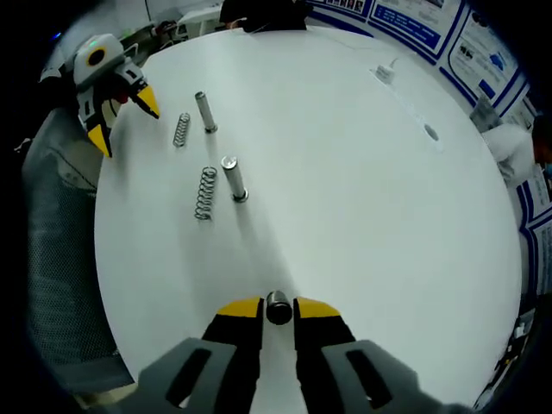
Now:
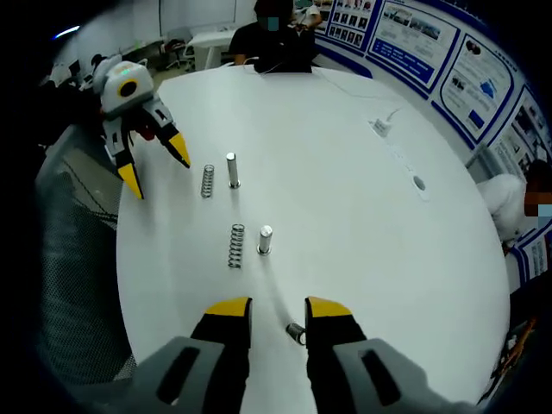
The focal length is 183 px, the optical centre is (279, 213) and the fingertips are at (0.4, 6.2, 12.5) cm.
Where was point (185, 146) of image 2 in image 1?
[154, 97]
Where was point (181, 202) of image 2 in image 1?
[155, 156]
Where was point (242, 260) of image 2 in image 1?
[213, 210]
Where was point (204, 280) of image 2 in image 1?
[171, 237]
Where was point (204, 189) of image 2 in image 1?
[178, 138]
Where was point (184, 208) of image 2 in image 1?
[157, 161]
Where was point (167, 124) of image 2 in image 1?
[137, 81]
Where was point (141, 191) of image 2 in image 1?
[109, 150]
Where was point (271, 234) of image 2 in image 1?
[236, 165]
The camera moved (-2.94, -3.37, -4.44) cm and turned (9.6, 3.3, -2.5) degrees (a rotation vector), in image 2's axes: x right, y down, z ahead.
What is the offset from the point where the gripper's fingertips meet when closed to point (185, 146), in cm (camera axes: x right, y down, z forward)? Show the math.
Match in image 1: (154, 97)
Lens distortion: too large to triangulate
Estimated depth ≈ 19.8 cm
Right of the camera ≈ -11.9 cm
Down from the camera ≈ -8.6 cm
From the fingertips = (right, down, depth) - fingertips = (-11.9, -8.6, 19.8) - (0.4, 6.2, 12.5) = (-12.3, -14.8, 7.3) cm
Between the fingers? no
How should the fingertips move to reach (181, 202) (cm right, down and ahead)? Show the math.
Match in image 1: (155, 156)
Lens distortion: too large to triangulate
Estimated depth ≈ 23.3 cm
Right of the camera ≈ -13.9 cm
Down from the camera ≈ -1.6 cm
From the fingertips = (right, down, depth) - fingertips = (-13.9, -1.6, 23.3) - (0.4, 6.2, 12.5) = (-14.3, -7.8, 10.8) cm
Between the fingers? no
